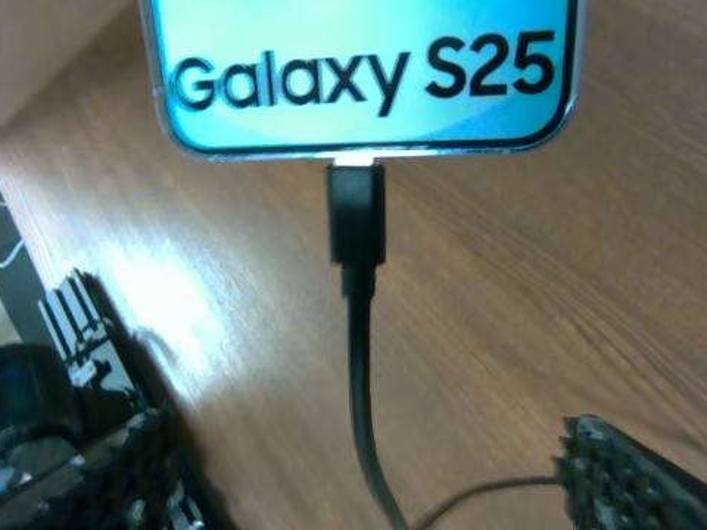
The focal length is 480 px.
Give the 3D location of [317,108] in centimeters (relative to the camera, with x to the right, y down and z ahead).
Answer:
(-0.6, -2.6, 7.8)

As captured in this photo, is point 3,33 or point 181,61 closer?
point 181,61

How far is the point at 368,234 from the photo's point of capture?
8.5cm

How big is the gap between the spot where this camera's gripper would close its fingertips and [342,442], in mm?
325

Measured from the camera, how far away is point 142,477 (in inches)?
3.21

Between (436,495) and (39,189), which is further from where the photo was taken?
(39,189)

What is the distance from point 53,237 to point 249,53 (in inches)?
25.36

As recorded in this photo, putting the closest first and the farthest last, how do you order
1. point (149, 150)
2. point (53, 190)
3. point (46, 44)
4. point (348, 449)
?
point (348, 449), point (149, 150), point (53, 190), point (46, 44)

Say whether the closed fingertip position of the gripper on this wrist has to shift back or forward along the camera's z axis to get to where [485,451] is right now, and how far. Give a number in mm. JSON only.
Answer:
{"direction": "forward", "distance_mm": 265}

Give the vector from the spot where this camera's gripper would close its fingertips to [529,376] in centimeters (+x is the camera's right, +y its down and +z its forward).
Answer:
(13.4, 5.1, 27.1)

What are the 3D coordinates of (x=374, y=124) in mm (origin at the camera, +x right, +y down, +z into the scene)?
(4, -23, 77)

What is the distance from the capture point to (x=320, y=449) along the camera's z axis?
40.4 cm

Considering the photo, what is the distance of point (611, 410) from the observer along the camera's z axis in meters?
0.340

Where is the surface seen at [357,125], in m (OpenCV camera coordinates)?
(0.001, -0.023, 0.077)

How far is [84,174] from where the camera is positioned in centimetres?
63.0

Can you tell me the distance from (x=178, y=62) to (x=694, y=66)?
1.565 ft

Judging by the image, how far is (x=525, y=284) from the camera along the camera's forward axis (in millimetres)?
390

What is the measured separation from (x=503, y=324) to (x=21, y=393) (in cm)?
35.8

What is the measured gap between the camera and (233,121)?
0.081 meters

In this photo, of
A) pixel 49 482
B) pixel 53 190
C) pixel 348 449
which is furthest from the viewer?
pixel 53 190

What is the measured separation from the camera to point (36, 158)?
2.230ft

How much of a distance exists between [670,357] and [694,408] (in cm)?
3.7

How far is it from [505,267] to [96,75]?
643mm

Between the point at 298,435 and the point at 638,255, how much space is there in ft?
1.035

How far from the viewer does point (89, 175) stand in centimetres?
62.6

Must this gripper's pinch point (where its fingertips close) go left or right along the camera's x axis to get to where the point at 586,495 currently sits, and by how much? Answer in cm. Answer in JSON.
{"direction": "right", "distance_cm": 3.8}

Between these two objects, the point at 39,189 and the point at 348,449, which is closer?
the point at 348,449
